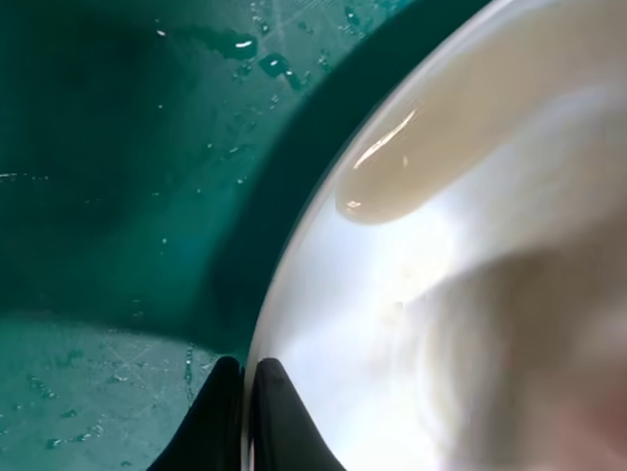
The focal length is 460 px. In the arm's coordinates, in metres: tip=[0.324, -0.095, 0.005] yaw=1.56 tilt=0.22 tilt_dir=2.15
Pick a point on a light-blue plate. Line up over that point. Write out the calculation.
Light-blue plate: pixel (499, 246)
Spot straight below the gripper: (235, 352)
Offset right in the image: about 0.063 m
Offset up in the image: about 0.023 m
Image right, in the arm's axes = (cos(yaw), sin(yaw)) = (cos(1.56), sin(1.56)) = (0.011, 1.000)
Image up, in the arm's axes = (-sin(yaw), cos(yaw)) = (-1.000, 0.011)
Move = offset right * image right + offset up * image up = 0.063 * (0.011, 1.000) + 0.023 * (-1.000, 0.011) = (-0.022, 0.063) m
Goal = tip + move = (0.324, -0.095) + (-0.022, 0.063) = (0.302, -0.032) m
Distance to move = sqrt((-0.022)^2 + 0.063^2) = 0.067 m
Lined up before moving (within 0.02 m)? 0.067 >= 0.02, so no
